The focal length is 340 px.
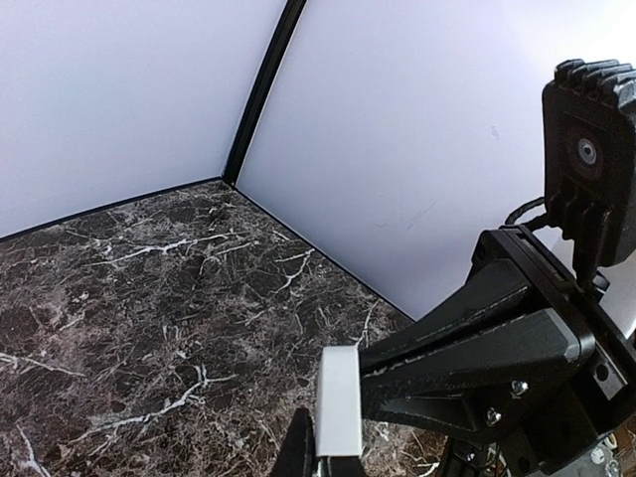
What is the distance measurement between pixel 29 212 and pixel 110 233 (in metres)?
0.16

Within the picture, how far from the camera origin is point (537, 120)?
49.2cm

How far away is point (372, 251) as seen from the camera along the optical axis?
74.3 centimetres

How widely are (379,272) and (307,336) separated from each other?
286 mm

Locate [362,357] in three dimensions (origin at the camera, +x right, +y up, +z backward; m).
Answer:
(0.017, -0.038, -0.106)

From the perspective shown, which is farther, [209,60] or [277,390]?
[209,60]

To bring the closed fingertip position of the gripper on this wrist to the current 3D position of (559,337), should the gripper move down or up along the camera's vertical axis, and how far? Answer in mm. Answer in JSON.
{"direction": "up", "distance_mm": 24}

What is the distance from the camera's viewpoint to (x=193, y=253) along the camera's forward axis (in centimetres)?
57.0

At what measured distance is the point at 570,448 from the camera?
8.3cm

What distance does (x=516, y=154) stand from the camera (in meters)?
0.53

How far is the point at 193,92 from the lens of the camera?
619mm

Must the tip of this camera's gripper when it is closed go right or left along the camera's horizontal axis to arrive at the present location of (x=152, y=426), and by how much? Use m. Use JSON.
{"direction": "left", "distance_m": 0.177}

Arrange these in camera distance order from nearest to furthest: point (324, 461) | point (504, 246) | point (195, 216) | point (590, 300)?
point (324, 461) < point (590, 300) < point (504, 246) < point (195, 216)

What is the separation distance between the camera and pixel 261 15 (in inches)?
24.32

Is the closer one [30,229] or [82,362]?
[82,362]

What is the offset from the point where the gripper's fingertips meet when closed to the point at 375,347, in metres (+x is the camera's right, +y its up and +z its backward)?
(0.019, 0.019, -0.015)

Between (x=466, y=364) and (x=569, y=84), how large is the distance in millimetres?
85

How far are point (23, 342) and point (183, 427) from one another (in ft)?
1.29

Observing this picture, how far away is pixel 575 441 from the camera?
0.270ft

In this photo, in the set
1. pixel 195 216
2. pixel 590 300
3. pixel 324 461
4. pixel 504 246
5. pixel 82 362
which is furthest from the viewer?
pixel 195 216

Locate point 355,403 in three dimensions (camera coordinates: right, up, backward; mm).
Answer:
(11, -40, -77)

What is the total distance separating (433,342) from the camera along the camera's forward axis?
10.4 cm

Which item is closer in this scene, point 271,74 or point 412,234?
point 412,234

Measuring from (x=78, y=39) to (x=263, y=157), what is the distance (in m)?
0.53

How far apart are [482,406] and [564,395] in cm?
3.3

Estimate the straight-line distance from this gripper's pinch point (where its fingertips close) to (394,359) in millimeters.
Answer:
31

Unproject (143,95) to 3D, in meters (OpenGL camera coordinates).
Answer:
(-0.298, 0.258, -0.524)
